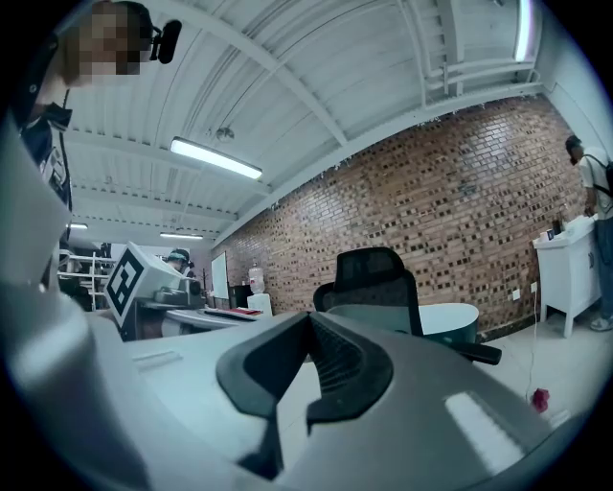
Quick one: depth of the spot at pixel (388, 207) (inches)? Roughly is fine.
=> 55
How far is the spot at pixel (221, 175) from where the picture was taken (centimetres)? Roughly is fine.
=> 187
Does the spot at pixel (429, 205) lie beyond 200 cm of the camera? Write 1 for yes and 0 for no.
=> 0
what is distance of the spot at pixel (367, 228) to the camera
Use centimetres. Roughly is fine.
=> 152
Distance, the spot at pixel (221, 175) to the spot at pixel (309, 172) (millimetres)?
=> 1349
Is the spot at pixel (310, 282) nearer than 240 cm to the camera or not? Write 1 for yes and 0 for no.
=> 1
